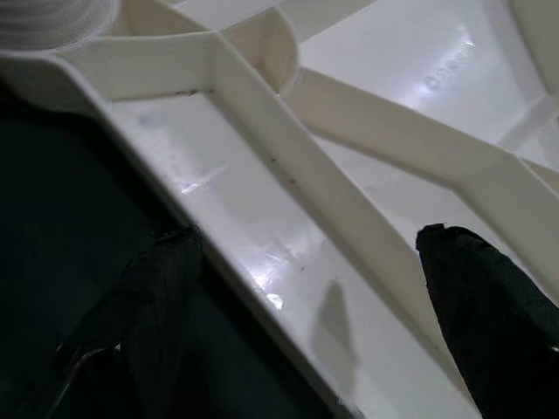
lens-to-pixel <114, 172> distance - 5.4 inches
front-most of pixel <312, 276>, pixel <406, 180> - Pixel <312, 276>
distance between pixel <406, 180> and pixel <532, 115> - 4.5 inches
far object pixel <532, 115> vs pixel <548, 261> - Pixel <532, 115>
Euclidean distance pixel <252, 127> to pixel <114, 172> - 2.4 inches
